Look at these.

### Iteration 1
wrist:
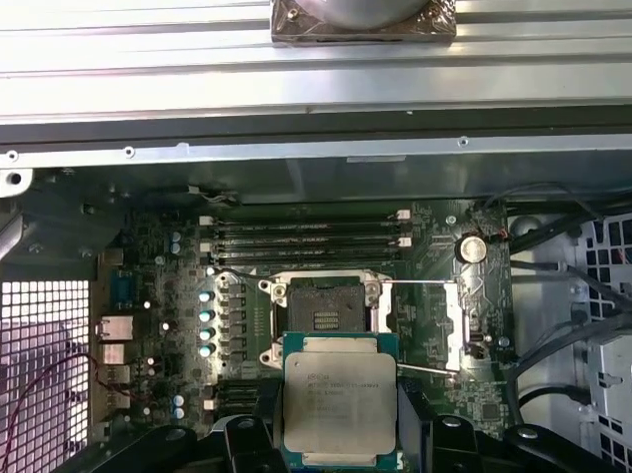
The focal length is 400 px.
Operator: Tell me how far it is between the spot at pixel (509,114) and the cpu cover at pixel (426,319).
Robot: approx. 18.0 cm

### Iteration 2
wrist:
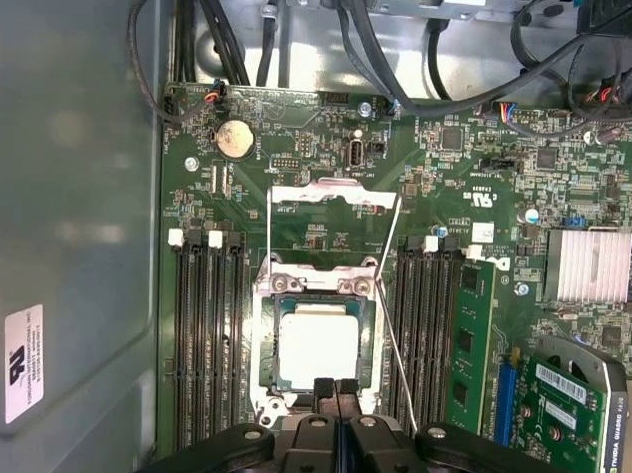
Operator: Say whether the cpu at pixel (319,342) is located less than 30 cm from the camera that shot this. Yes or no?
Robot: yes

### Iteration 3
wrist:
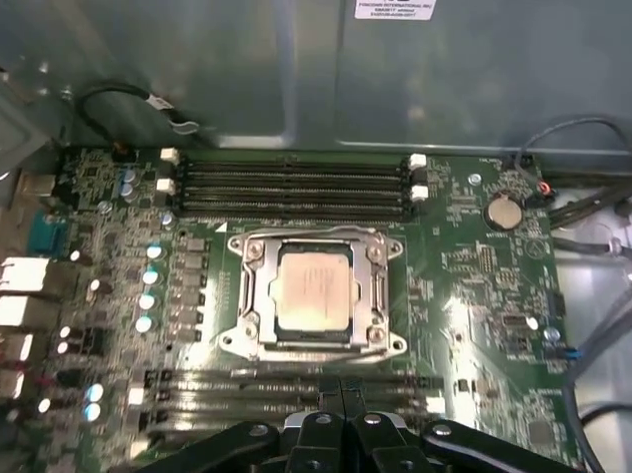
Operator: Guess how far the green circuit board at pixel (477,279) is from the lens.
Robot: approx. 23.1 cm
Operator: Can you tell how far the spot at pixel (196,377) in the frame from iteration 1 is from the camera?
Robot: approx. 30.0 cm
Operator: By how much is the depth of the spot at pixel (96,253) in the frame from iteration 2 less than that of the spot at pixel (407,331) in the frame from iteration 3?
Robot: 6.8 cm
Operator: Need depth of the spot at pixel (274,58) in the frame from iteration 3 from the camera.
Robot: approx. 18.3 cm
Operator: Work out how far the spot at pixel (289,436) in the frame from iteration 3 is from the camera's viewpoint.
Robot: approx. 10.9 cm
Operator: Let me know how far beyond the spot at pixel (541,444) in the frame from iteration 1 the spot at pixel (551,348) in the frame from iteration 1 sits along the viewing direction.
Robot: approx. 14.9 cm
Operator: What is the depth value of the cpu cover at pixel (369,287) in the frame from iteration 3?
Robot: approx. 22.1 cm
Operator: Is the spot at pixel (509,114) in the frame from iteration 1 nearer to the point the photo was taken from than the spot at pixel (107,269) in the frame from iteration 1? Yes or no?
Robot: yes
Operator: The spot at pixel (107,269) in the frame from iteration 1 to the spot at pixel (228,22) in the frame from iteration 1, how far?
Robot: approx. 22.9 cm
